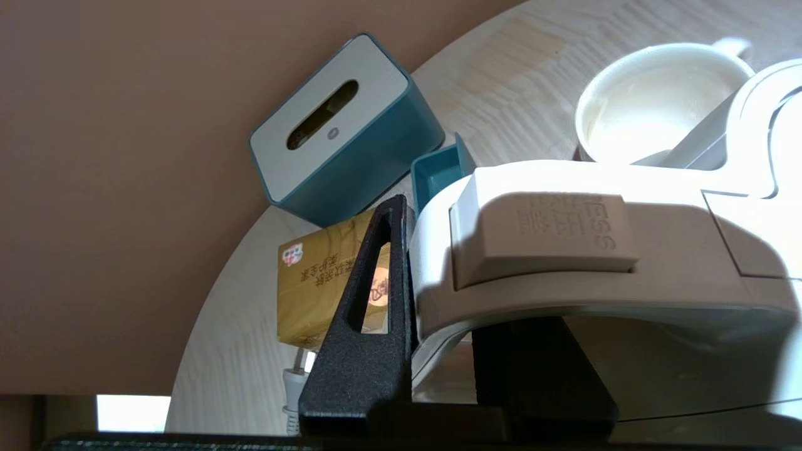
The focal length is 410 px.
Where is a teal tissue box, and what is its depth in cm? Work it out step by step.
Pixel: (341, 139)
Edges: (275, 205), (410, 77)
Size in pixels = sqrt((410 - 275)**2 + (205 - 77)**2) = 186 px
Actual size ~ 16.6 cm
Depth = focal length * actual size / size in pixels = 410 * 16.6 / 186 = 36.6 cm
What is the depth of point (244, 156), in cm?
45.9
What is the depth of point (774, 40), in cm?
31.6
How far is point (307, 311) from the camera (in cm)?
34.9
